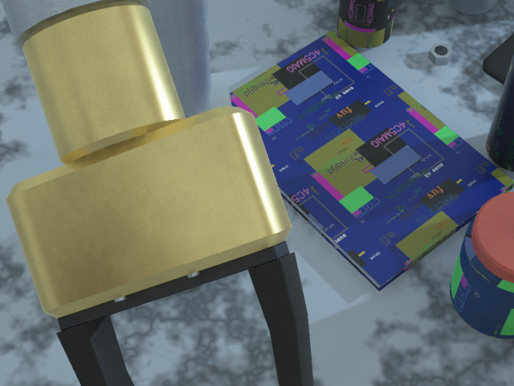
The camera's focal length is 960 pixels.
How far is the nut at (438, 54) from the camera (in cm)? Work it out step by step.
Physical size ≈ 2.1 cm
Edges: (429, 54), (451, 54)
Size in the image = 451 - 429 = 22 px
Depth = focal length * physical size / size in the image = 960 * 2.1 / 22 = 91.6 cm
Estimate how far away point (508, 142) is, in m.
0.817
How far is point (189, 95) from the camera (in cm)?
61.7
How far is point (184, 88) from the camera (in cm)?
60.8
